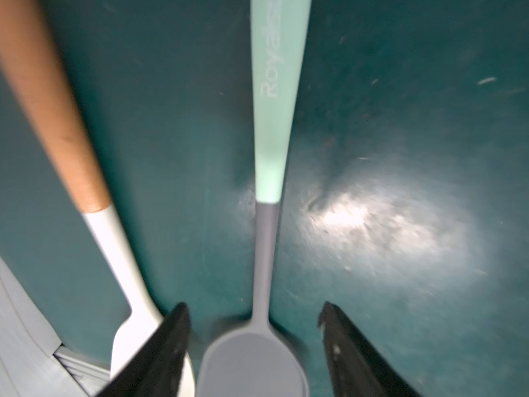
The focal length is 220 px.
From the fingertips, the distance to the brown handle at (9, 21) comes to 148 millimeters.
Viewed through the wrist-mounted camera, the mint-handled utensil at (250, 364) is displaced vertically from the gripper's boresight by 119 millimeters down.
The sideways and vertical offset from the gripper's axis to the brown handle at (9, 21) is 96 millimeters left and 105 millimeters up.
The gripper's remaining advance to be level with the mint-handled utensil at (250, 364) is 43 millimeters.
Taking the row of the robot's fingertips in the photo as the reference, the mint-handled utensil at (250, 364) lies below it.
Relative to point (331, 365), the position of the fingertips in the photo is higher.
